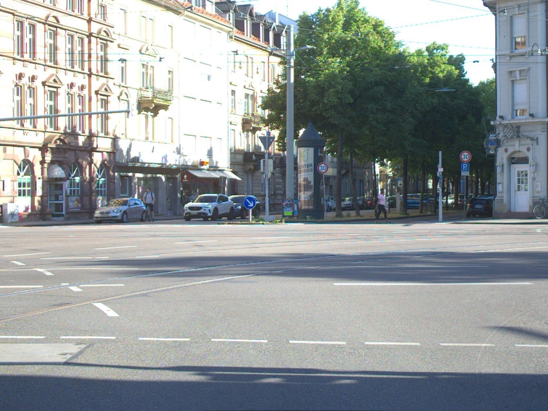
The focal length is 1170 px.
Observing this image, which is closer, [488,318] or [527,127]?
[488,318]

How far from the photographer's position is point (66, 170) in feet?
225

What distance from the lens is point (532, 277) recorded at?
18.4 metres

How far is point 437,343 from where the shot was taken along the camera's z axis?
36.2 feet

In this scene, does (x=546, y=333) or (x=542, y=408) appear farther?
(x=546, y=333)

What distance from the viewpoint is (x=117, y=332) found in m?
11.5

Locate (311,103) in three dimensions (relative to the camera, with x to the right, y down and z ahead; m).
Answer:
(2.19, -5.90, 68.68)

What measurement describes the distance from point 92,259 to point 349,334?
11754 millimetres

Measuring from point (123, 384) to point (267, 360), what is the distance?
1589 mm

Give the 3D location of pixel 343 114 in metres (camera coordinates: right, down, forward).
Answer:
(3.99, -5.22, 67.41)

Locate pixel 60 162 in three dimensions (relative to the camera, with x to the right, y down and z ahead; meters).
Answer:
(-12.49, -2.50, 68.68)

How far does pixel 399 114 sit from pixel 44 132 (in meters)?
20.5

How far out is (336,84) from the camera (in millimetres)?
66293

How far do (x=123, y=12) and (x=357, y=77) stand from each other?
57.5 feet

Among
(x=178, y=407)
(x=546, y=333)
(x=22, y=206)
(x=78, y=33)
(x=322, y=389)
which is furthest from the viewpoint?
(x=78, y=33)

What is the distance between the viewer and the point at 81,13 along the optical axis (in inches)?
2799

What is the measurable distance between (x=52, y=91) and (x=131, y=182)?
11.5 m

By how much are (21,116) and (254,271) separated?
136ft

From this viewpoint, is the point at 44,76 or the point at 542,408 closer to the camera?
the point at 542,408

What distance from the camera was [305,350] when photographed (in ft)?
34.1

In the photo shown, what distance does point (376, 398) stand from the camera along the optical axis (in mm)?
8223

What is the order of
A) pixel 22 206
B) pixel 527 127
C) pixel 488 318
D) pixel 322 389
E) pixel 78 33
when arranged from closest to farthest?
pixel 322 389, pixel 488 318, pixel 527 127, pixel 22 206, pixel 78 33

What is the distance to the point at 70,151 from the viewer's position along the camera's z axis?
69317 mm
